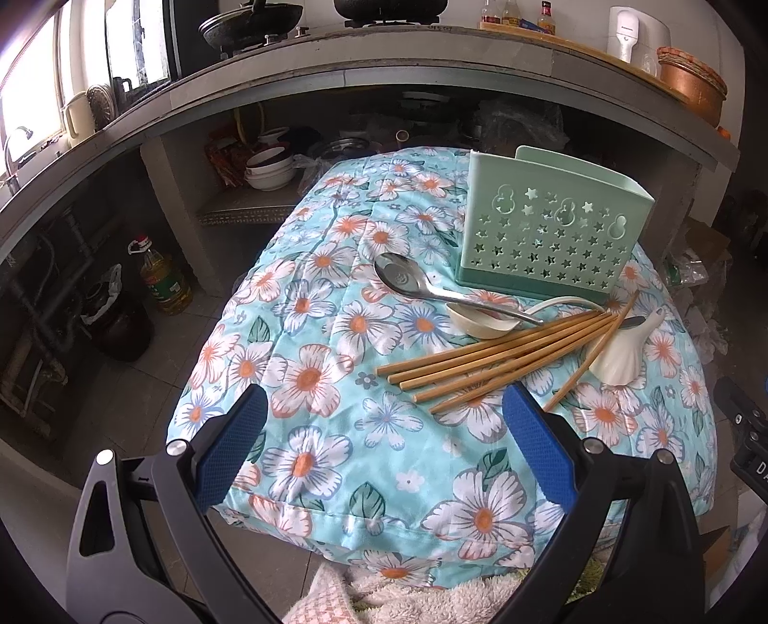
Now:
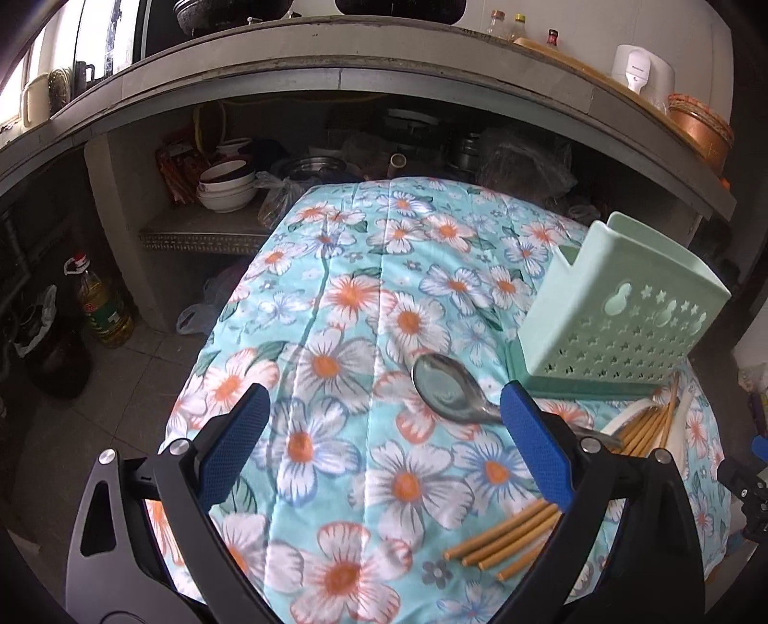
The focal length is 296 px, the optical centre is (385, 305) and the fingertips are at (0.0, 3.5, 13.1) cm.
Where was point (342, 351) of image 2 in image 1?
[334, 253]
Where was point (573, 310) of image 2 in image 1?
[471, 211]
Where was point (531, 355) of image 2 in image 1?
[462, 253]
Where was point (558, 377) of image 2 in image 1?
[488, 271]
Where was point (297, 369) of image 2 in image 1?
[306, 263]
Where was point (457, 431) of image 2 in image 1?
[401, 298]
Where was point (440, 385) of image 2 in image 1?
[393, 272]
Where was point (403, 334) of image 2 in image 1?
[375, 244]
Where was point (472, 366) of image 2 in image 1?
[423, 264]
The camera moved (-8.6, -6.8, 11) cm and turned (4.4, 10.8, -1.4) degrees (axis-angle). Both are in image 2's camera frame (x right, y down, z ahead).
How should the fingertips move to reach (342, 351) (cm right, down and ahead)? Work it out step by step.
Match in image 1: (334, 253)
Lens distortion: small
Without the rotation = (334, 253) rotated by (-4.4, -10.8, 1.4) degrees = (276, 272)
Shift in y = 272 - 351 = -79 px
Pixels from centre = 272 - 305 = -33 px
Depth = (focal length * move down - pixels from centre * move ahead) / shift = (296 * (-6.8) - (-33) * 11) / (-79) = (-2012.8 - (-363)) / (-79) = -1649.8 / (-79) = 20.9 cm
Right of the camera = (x - centre x) * depth / focal length = (342 - 385) * 20.9 / 296 = -3.0 cm
Down from the camera = (y - centre y) * depth / focal length = (351 - 305) * 20.9 / 296 = 3.2 cm
Offset = (right, down, depth) - fingertips = (-3.0, 3.2, 20.9) - (0.0, 3.5, 13.1) = (-3.0, -0.3, 7.8) cm
Is that point where the fingertips would close? no
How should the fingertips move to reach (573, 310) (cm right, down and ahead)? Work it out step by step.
Match in image 1: (471, 211)
Lens distortion: too large to triangulate
Depth ≈ 15.7 cm
Right of the camera ≈ 11.7 cm
Down from the camera ≈ 0.3 cm
Offset = (right, down, depth) - fingertips = (11.7, 0.3, 15.7) - (0.0, 3.5, 13.1) = (11.7, -3.2, 2.6) cm
Is that point where the fingertips would close? no
